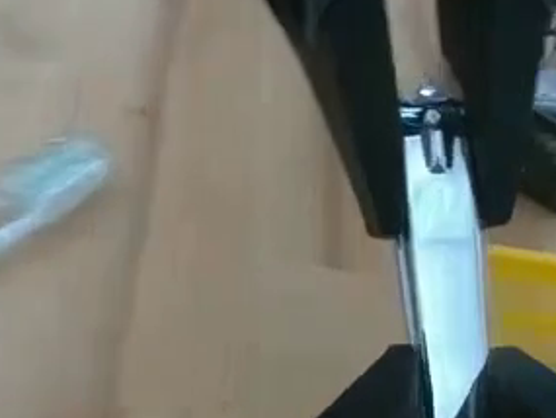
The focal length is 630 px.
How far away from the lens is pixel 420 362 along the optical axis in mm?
99

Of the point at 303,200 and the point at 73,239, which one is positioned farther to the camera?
the point at 303,200

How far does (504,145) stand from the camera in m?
0.10

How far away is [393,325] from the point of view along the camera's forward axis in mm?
246

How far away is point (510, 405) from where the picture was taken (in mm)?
85

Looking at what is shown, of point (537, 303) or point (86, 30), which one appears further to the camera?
point (86, 30)

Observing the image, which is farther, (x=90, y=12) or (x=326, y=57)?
(x=90, y=12)

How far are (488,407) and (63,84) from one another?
0.25 m

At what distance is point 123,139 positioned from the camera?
284 mm

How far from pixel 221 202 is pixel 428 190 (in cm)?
17.4

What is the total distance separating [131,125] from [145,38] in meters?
0.07

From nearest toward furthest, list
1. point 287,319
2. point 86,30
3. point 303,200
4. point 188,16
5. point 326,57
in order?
point 326,57, point 287,319, point 303,200, point 86,30, point 188,16

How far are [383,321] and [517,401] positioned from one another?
0.548 ft

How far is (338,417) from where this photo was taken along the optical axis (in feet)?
0.24

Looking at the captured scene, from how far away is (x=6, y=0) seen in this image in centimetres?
32.9

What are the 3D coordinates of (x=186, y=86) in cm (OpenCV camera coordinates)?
(-4.1, -5.7, 31.7)

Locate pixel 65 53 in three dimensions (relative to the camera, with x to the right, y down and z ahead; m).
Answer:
(-0.092, -0.068, 0.313)

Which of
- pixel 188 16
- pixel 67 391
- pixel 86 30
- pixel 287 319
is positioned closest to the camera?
pixel 67 391

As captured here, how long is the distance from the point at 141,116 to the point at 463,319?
0.732 feet

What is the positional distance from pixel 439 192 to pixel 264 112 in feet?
0.72

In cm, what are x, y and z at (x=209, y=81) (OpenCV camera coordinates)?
(-3.1, -6.1, 32.5)

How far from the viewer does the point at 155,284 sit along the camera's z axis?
23.8cm

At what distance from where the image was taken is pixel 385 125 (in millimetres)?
104
